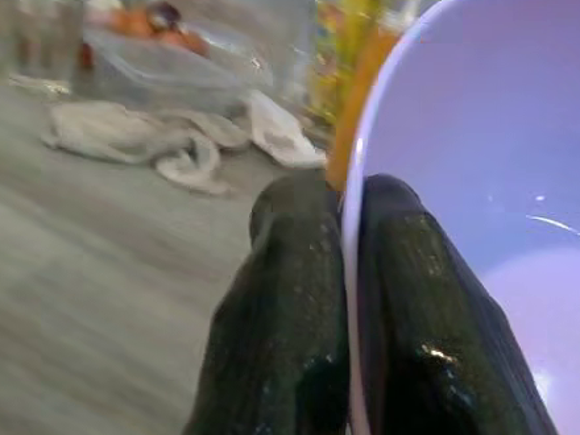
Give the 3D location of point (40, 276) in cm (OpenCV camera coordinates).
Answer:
(-12.8, 3.0, 27.5)

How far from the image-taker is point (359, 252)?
7.6 cm

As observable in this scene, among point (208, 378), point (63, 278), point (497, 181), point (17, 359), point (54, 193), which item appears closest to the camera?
point (208, 378)

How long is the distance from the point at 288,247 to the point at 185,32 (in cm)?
61.9

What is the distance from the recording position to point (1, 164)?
36.4 cm

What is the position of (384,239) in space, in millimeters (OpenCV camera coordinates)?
(12, 3, 70)

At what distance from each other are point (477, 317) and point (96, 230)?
29.7 centimetres

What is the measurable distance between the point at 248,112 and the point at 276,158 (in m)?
0.059

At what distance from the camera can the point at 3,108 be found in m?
0.444

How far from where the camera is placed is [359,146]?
84 mm

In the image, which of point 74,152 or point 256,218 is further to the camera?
point 74,152

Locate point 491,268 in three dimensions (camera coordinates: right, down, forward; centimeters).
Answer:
(5.2, 1.3, 13.9)

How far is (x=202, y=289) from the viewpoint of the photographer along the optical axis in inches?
11.91

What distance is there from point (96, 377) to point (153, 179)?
0.201 metres

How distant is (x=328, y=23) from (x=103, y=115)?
0.915ft

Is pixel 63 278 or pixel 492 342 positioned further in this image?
pixel 63 278

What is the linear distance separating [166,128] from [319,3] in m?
0.266

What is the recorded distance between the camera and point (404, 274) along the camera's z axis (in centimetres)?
6.6

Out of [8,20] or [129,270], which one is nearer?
[129,270]

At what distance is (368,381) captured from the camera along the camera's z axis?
68 mm

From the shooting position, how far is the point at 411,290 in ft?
0.209

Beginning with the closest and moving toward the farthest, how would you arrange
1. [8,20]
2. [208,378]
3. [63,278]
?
[208,378] < [63,278] < [8,20]

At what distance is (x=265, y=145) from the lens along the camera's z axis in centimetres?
49.7
